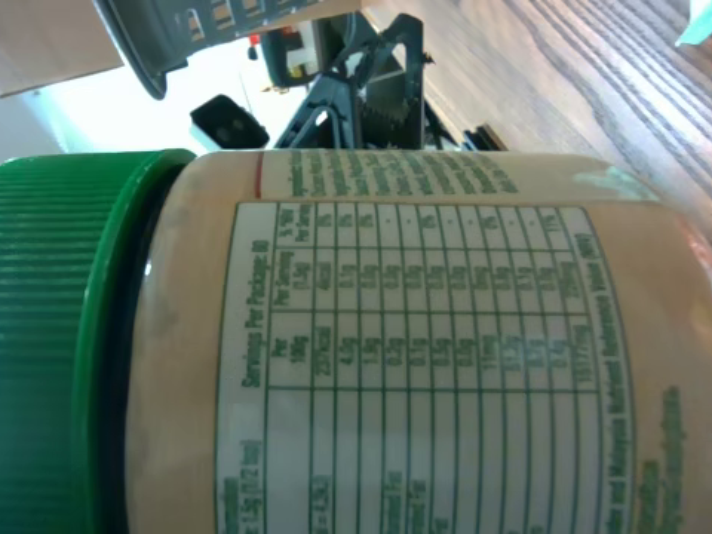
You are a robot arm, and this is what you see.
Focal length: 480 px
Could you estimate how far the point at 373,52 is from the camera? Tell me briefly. It's about 28.4 cm away.
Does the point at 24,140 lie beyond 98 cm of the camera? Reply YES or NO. YES
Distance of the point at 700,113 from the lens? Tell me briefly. Looks like 24.4 cm.
